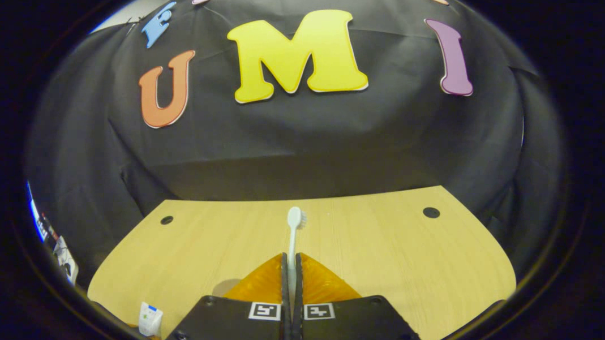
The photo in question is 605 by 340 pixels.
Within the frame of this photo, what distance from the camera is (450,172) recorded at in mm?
470

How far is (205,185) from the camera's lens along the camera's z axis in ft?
1.80

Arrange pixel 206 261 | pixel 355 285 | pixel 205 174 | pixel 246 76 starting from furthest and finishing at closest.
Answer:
pixel 205 174 > pixel 246 76 > pixel 206 261 > pixel 355 285

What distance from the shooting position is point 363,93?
0.41 m

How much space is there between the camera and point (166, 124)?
47.5 centimetres

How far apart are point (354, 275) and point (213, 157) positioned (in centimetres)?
50.6

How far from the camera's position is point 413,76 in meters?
0.35

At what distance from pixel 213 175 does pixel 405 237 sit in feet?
1.88

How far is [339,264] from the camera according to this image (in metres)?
0.31

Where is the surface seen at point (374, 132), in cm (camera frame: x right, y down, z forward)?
(19.0, -11.1, 44.1)

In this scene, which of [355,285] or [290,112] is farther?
[290,112]

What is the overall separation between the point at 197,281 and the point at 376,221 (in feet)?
1.46

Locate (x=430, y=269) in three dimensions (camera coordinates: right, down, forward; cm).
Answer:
(25.8, 21.9, 23.7)

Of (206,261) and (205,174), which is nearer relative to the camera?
(206,261)

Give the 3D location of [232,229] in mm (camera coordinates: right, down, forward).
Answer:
(-186, 179, 435)

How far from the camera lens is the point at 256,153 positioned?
49.3 cm

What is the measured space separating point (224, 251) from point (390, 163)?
19.95 inches

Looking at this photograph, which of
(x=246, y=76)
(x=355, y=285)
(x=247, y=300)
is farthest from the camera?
(x=246, y=76)

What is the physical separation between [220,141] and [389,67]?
1.733 ft

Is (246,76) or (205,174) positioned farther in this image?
(205,174)

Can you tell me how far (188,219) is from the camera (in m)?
0.48

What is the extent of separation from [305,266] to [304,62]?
48.4 centimetres

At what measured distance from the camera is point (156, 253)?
315 mm
